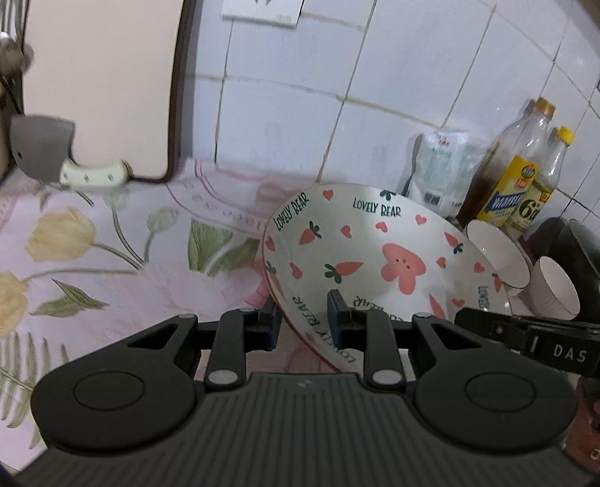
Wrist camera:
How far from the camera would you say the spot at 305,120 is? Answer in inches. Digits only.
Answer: 13.4
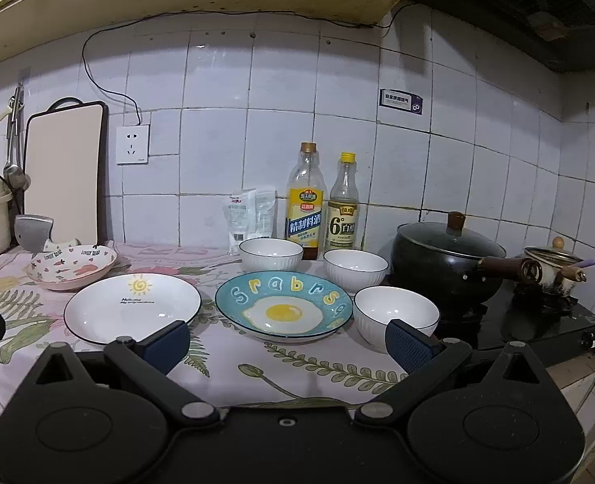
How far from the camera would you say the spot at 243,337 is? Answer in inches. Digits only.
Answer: 15.1
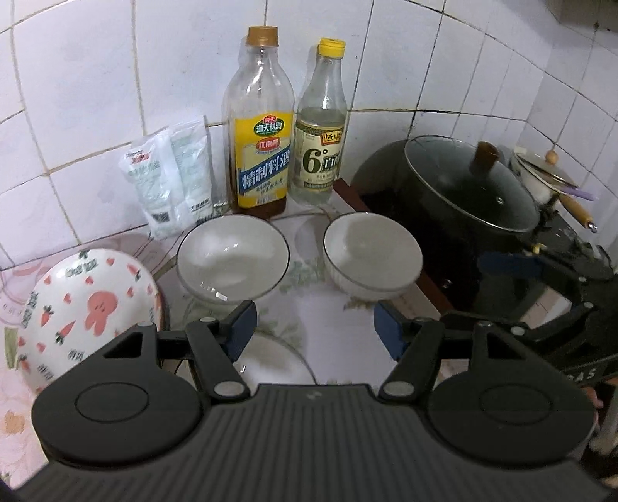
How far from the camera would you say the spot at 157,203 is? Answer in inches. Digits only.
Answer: 12.6
